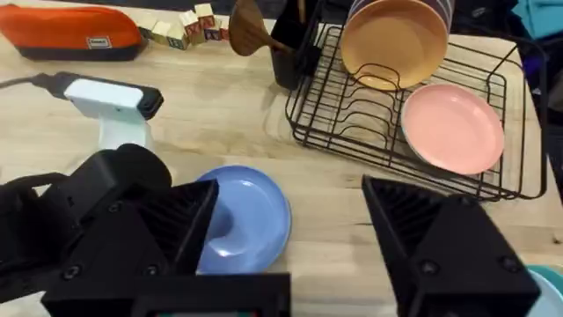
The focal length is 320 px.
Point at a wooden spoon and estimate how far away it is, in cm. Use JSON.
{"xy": [251, 31], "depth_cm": 42.7}
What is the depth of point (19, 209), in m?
0.249
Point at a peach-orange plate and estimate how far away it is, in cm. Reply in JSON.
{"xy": [394, 40], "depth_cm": 56.2}
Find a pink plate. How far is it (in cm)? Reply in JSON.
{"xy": [453, 128], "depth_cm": 57.6}
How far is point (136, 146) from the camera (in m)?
0.295
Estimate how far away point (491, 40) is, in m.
0.700
